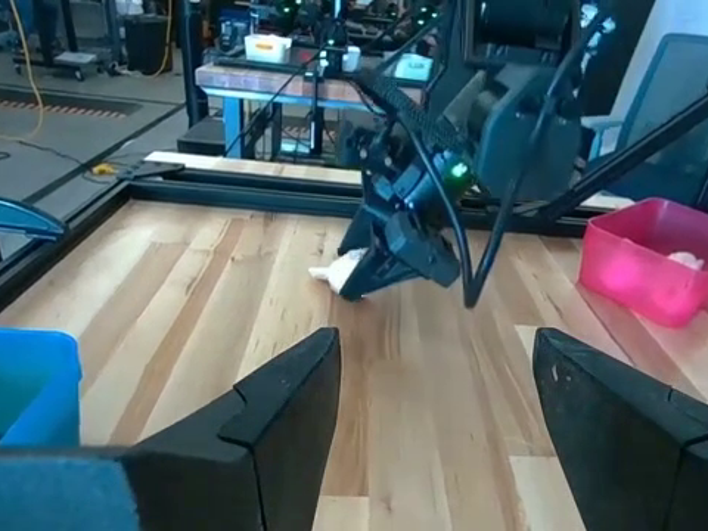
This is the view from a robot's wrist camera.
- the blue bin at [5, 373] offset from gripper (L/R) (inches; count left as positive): 8.6
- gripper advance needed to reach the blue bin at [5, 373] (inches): 4.6
